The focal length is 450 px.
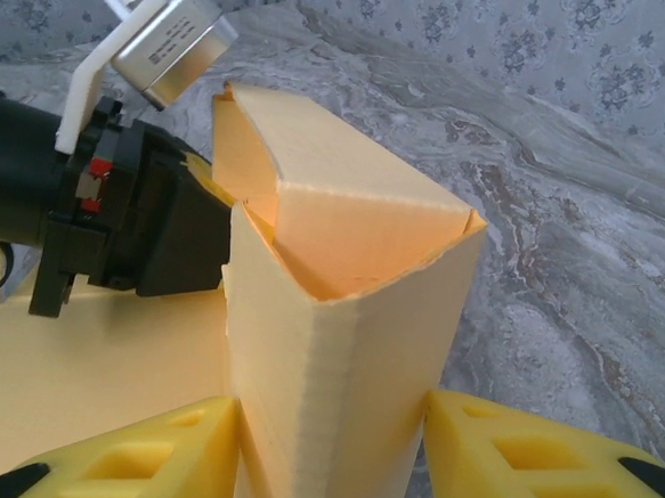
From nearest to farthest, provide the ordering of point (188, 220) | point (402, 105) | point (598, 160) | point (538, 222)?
1. point (188, 220)
2. point (538, 222)
3. point (598, 160)
4. point (402, 105)

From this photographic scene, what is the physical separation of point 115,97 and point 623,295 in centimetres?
47.2

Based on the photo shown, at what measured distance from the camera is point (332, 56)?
0.55 meters

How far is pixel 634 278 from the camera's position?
0.30m

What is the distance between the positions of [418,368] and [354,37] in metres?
0.61

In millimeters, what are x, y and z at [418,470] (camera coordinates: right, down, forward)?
(39, 102, 205)

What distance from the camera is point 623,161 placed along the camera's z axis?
414mm

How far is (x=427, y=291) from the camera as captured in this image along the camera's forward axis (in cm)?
7.0

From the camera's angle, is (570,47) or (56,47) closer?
(570,47)

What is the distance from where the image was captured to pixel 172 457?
6.6 cm

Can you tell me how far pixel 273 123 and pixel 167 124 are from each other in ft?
1.10

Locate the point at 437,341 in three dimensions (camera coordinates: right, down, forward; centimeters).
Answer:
(1.9, 1.7, 8.1)

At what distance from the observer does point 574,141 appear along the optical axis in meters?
0.43

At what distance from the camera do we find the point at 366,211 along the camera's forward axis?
74 millimetres

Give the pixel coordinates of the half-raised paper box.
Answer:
(347,313)

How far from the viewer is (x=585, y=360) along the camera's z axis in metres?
0.25

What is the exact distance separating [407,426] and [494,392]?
170 mm

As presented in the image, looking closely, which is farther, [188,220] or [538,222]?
[538,222]
